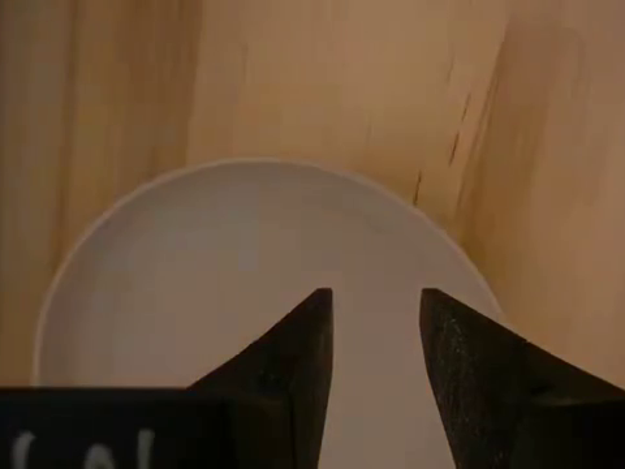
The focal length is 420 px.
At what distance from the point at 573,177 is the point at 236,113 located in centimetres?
11.9

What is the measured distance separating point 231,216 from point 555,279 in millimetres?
119

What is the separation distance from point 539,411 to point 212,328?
129 millimetres

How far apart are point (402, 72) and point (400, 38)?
1.1 centimetres

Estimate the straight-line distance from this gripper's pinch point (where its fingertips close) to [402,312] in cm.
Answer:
4.7

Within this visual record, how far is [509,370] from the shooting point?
0.063m

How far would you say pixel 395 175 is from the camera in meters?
0.146

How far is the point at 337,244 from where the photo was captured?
15.2 cm

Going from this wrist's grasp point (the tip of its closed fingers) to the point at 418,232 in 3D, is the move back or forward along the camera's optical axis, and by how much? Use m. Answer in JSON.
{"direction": "forward", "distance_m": 0.039}

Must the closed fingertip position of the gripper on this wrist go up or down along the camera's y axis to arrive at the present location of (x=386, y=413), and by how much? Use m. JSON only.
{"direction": "down", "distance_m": 0.048}

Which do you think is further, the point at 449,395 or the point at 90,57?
the point at 90,57

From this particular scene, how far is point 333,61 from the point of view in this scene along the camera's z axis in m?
0.144

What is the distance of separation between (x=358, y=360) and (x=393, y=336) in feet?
0.053

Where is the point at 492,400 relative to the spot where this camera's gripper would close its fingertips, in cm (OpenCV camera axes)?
(1.0, 0.7, -4.2)

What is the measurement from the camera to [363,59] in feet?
0.467

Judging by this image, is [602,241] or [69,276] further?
[69,276]

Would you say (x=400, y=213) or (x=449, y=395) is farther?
(x=400, y=213)

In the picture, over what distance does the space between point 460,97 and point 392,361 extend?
9.7 cm

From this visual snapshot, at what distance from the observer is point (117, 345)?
16.8 centimetres

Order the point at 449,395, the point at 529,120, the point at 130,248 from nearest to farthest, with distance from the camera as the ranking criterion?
the point at 449,395
the point at 529,120
the point at 130,248

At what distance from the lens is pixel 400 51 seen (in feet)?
0.461

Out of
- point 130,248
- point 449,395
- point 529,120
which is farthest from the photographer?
point 130,248

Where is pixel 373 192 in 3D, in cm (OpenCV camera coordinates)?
(2.2, -1.5, 14.8)

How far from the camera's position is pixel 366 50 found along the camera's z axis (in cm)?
14.2

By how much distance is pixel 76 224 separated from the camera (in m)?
0.164

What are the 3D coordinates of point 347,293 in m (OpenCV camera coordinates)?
(0.013, 0.022, 0.154)

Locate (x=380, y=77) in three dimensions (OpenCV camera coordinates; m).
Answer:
(0.024, -0.053, 0.142)
